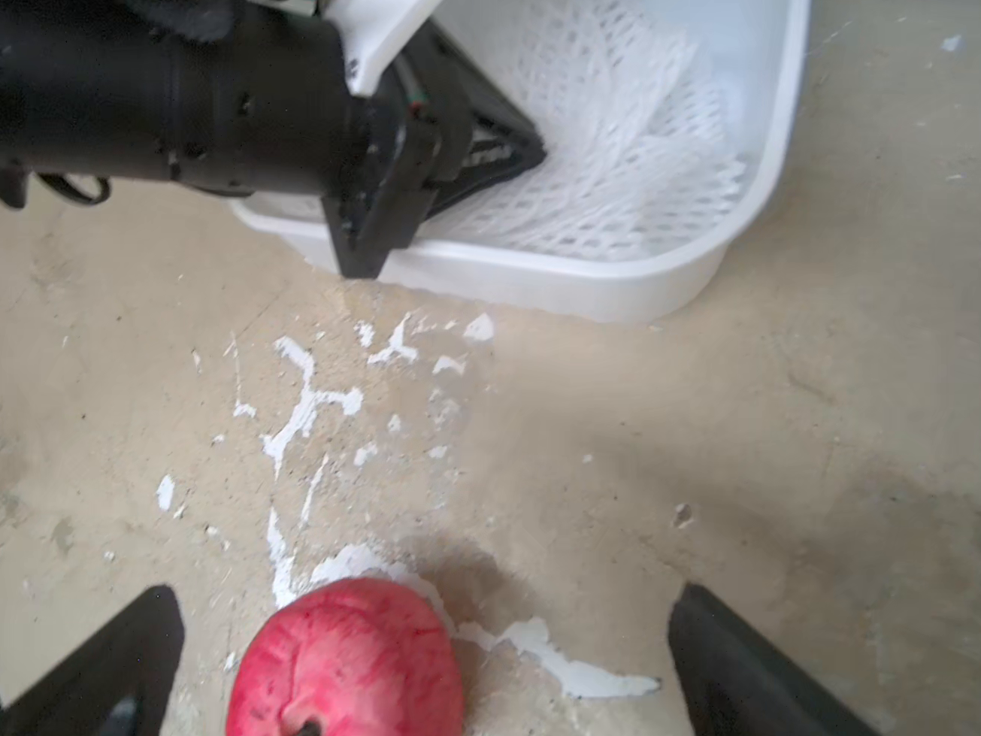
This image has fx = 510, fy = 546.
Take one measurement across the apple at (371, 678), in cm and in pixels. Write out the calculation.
True size ≈ 7.0 cm
Edges: (236, 678), (460, 678)
Size in the image = 460 - 236 = 224 px
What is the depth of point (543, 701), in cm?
18.1
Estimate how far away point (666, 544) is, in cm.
18.5
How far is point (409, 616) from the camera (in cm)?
16.6
